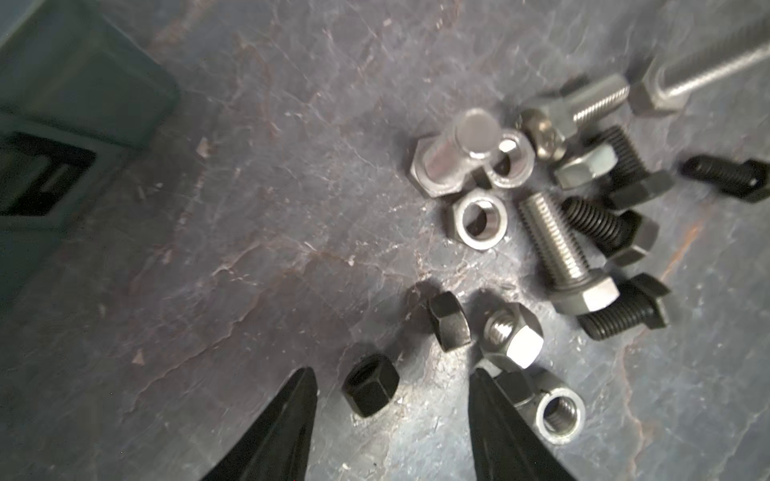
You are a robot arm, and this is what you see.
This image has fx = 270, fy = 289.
1. Suppose someone rolled the silver screw seen at (584, 289) directly at the black nut seen at (370, 385). Would it head toward the left or right of the photo?
Left.
2. Which side of the photo is the silver screw seen at (584, 289) on, left or right?
Right.
3. Pulling a blind down over this picture from the top, which disappears first: the silver nut seen at (479, 213) or the black nut seen at (370, 385)?
The silver nut.
